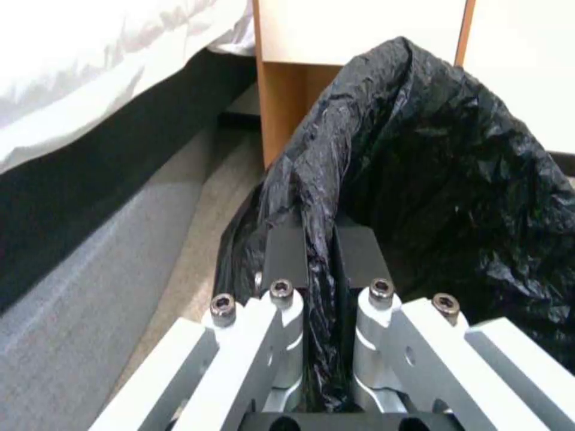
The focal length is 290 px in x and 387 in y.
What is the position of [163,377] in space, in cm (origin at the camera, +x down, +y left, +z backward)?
(2.9, 3.0, -7.1)

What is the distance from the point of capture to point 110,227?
0.43 metres

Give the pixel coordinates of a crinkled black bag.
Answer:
(456, 180)

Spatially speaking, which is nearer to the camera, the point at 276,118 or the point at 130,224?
the point at 130,224

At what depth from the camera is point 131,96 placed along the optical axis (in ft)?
1.21

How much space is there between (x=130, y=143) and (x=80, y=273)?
15.4 centimetres

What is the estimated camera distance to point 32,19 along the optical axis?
0.25 m

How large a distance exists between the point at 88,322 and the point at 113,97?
0.774ft

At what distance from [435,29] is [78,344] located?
2.123 feet

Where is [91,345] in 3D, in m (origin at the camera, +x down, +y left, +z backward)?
(0.134, 0.279, -0.414)

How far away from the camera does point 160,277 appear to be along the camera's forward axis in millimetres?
575

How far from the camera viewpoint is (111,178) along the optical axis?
42.2cm

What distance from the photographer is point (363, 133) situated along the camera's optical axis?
0.15m

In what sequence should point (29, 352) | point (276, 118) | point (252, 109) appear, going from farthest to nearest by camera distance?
point (252, 109)
point (276, 118)
point (29, 352)

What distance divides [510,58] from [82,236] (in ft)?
2.28

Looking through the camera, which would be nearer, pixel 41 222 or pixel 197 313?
pixel 41 222

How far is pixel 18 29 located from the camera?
0.799 feet

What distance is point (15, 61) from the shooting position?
24.4 centimetres
